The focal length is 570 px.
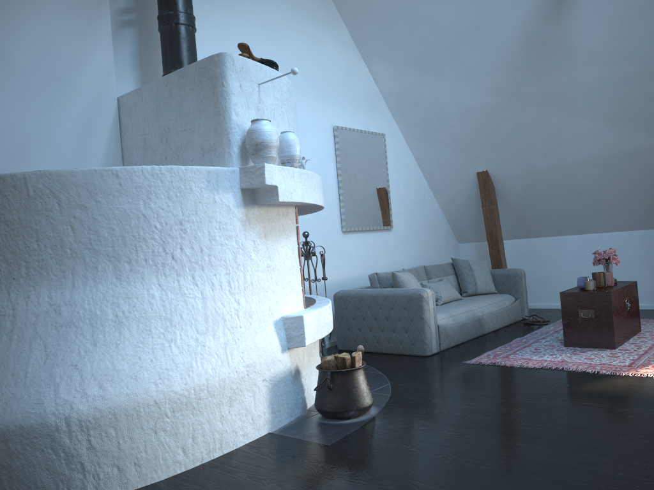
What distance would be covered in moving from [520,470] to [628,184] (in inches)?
195

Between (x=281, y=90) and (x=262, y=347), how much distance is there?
178 cm

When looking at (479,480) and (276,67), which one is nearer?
(479,480)

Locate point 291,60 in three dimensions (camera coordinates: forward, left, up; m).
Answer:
(5.90, 0.37, 1.93)

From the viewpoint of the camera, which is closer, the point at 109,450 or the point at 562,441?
the point at 109,450

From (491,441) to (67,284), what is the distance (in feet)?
7.64

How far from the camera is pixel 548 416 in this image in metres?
3.22

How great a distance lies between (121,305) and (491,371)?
9.28 ft

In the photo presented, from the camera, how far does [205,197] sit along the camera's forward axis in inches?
128

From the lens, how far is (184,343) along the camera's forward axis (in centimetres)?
300

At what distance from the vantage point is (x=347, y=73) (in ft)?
21.7

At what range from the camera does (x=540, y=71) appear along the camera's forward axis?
5.96 metres

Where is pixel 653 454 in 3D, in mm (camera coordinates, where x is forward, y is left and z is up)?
(2582, -1490, -957)

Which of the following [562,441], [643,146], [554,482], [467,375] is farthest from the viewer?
[643,146]

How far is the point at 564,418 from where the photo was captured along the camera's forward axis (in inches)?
125

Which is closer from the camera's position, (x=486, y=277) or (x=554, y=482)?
(x=554, y=482)

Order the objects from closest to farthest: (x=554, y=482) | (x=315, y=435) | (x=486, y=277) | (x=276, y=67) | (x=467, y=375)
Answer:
(x=554, y=482) → (x=315, y=435) → (x=276, y=67) → (x=467, y=375) → (x=486, y=277)

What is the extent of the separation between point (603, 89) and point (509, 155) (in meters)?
1.34

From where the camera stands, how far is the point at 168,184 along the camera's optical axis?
10.3ft

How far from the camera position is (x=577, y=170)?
6.61m

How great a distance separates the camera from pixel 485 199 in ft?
23.9

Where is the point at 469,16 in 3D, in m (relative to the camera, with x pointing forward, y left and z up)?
(5.89, -1.48, 2.38)

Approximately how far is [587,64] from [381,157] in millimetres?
2432
